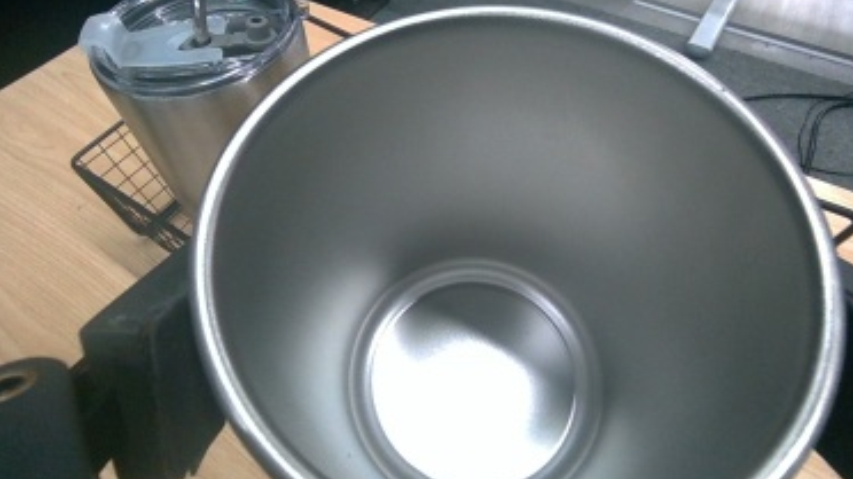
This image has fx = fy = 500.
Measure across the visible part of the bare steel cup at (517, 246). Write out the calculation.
Actual size ≈ 8.2 cm
Edge pixels: (196, 246), (833, 246)
Size in the image = 833 - 196 = 637 px
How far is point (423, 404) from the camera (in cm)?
9.9
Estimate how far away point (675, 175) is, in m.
0.08
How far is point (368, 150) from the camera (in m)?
0.09
